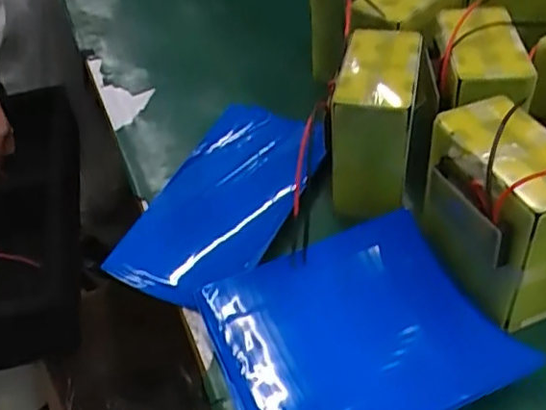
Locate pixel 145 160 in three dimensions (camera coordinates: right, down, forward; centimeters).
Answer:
(-15.7, -5.5, 76.9)

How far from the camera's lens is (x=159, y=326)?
1.12m

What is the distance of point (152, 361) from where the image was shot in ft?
3.84

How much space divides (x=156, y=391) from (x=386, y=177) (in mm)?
784

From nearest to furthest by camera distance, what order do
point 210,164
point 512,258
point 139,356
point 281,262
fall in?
point 512,258 → point 281,262 → point 210,164 → point 139,356

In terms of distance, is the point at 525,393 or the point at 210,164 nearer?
the point at 525,393

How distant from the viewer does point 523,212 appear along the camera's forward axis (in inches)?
18.32

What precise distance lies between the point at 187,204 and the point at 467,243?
29.1 cm

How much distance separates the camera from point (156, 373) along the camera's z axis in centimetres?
118.8

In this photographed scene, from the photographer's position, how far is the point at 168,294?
0.61 metres

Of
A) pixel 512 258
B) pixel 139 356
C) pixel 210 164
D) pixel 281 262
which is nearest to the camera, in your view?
pixel 512 258

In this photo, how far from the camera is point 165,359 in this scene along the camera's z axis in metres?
1.18

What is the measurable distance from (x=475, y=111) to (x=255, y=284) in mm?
246

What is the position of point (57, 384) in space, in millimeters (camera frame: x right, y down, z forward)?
(-386, 321, 1119)

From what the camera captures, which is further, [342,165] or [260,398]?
[342,165]

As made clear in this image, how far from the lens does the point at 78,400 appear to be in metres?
1.16

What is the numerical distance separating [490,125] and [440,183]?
70 mm

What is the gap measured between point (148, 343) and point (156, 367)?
73mm

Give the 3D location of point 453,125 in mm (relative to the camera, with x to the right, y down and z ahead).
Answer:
(154, -68, 533)

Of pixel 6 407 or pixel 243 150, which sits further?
pixel 6 407

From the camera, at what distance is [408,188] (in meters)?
0.62

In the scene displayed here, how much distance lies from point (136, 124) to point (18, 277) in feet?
1.14

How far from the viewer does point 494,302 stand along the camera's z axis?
1.768ft
